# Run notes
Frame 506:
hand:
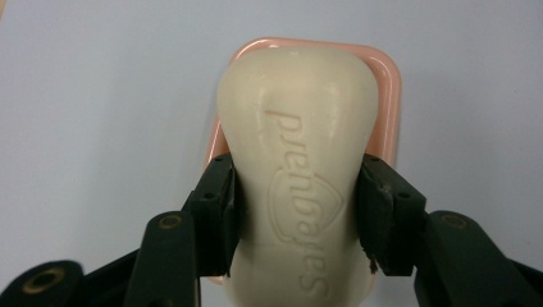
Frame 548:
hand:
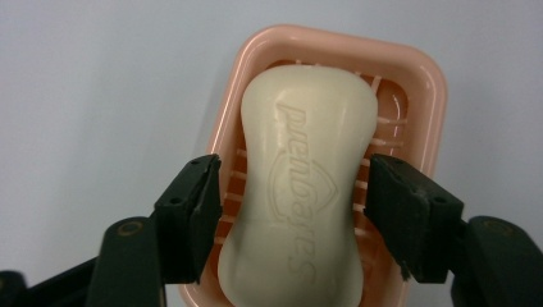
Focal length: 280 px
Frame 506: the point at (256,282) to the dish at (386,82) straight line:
103mm
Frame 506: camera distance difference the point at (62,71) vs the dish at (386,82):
75mm
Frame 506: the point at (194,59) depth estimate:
185mm
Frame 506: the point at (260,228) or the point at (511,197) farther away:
the point at (511,197)
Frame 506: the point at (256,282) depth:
79mm
